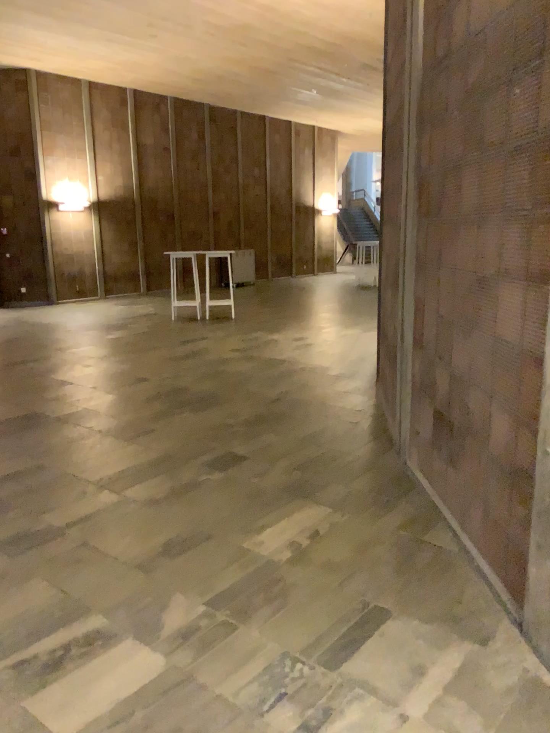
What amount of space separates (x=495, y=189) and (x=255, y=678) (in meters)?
2.07

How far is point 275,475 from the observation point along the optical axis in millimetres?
3799

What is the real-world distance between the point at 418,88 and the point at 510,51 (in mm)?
1260

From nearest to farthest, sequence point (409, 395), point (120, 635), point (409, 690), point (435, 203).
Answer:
point (409, 690) → point (120, 635) → point (435, 203) → point (409, 395)

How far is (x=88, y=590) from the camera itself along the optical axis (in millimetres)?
2633

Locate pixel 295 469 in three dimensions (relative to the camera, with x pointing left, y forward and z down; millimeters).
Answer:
(-121, 3881, 674)

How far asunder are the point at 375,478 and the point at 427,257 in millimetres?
1369

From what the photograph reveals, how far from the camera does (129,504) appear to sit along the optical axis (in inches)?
135

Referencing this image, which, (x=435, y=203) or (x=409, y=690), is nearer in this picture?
(x=409, y=690)

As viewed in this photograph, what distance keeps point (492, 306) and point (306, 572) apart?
1.42 metres

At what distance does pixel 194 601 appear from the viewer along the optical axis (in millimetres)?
2539

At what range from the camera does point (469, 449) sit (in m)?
2.81

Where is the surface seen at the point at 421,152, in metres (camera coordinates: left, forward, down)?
(-0.83, 3.48, -1.22)

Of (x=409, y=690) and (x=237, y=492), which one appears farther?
(x=237, y=492)

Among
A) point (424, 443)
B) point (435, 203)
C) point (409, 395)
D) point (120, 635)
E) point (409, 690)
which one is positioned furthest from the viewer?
point (409, 395)

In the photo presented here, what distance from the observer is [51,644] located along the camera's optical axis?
2291 millimetres

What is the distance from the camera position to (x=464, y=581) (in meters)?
2.63

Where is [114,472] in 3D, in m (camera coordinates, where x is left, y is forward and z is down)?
(1.03, 3.87, 0.69)

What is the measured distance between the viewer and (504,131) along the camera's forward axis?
2.34 metres

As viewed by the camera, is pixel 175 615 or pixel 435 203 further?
pixel 435 203

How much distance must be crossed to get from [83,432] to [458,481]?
2.87 meters

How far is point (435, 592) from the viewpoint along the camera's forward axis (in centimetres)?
256

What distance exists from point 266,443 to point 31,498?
5.20 ft
